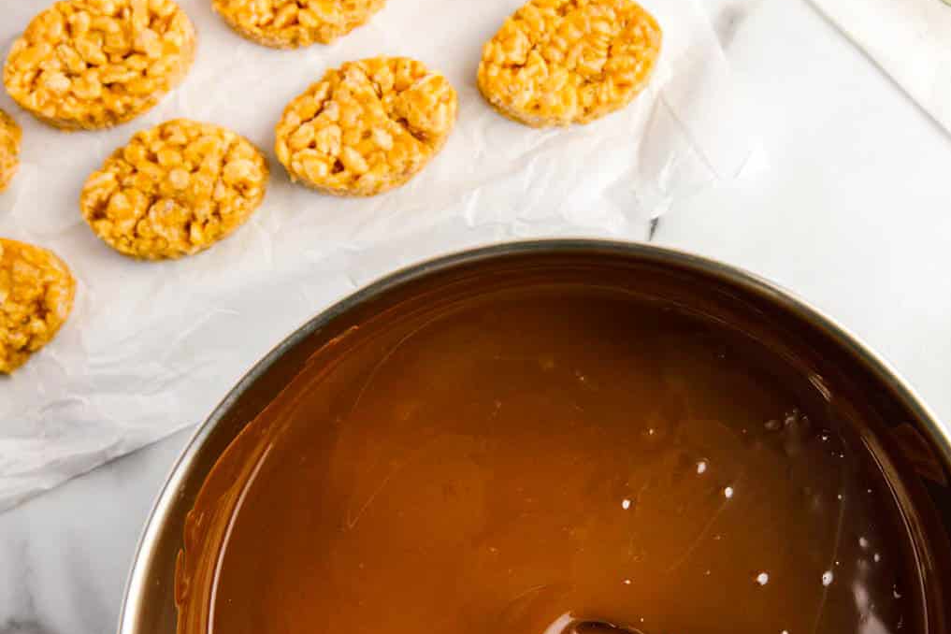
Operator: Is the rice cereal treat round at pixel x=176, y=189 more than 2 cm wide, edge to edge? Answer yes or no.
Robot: yes
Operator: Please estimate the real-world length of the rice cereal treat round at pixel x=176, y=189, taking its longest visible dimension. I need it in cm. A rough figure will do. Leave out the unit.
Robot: 5
